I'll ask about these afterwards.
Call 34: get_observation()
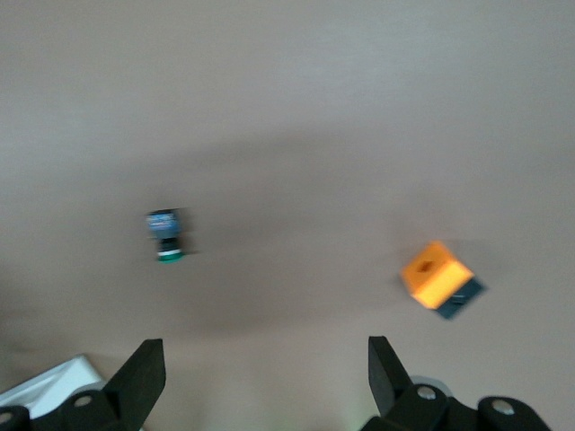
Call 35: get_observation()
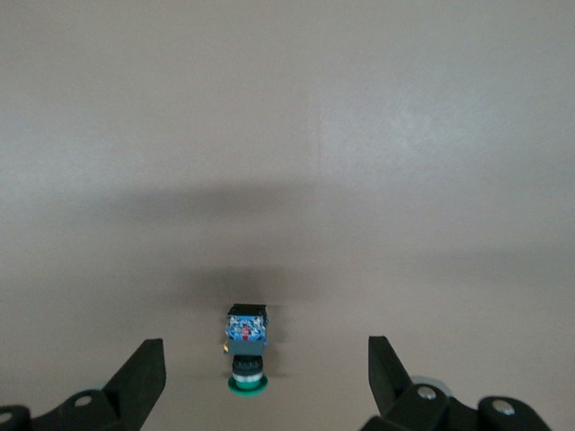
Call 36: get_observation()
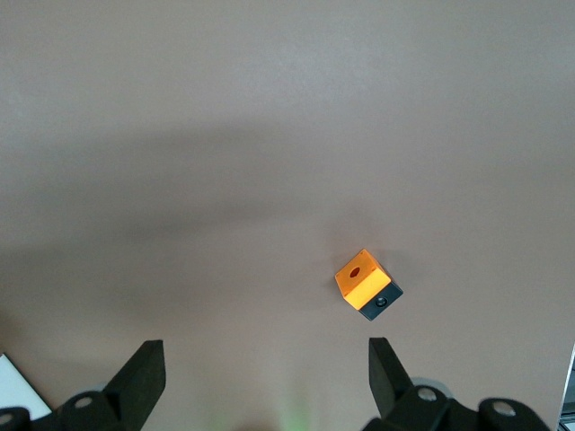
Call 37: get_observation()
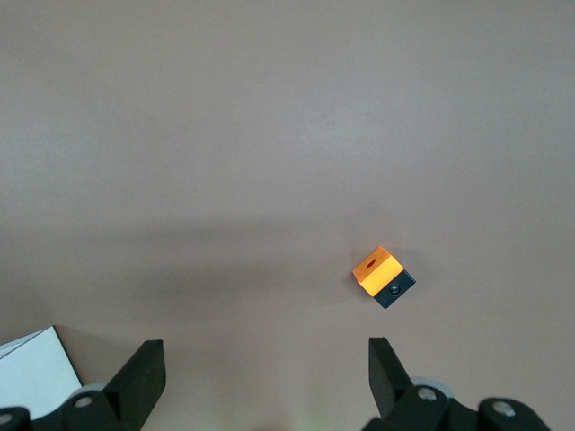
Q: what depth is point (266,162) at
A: From the lens, point (266,162) is about 62.3 centimeters away.
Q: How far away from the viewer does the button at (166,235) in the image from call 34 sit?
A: The distance between the lens and the button at (166,235) in the image from call 34 is 51.4 centimeters.
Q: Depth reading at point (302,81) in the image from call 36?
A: Seen from the camera, point (302,81) in the image from call 36 lies at a depth of 49.5 centimeters.
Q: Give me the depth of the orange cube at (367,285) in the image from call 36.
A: Seen from the camera, the orange cube at (367,285) in the image from call 36 lies at a depth of 53.0 centimeters.
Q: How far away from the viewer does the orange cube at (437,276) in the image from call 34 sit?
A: The scene depth at the orange cube at (437,276) in the image from call 34 is 46.0 centimeters.
